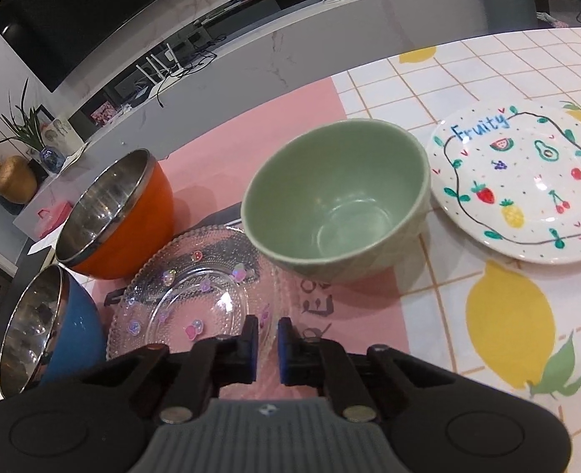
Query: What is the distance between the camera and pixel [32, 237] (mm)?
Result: 1742 mm
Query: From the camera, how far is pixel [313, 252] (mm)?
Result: 181 mm
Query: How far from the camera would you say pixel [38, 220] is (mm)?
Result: 1637 mm
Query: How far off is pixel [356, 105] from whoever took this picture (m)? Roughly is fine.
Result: 0.27 m
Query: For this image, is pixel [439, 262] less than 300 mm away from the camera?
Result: Yes
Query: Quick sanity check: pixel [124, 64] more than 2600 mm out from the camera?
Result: No
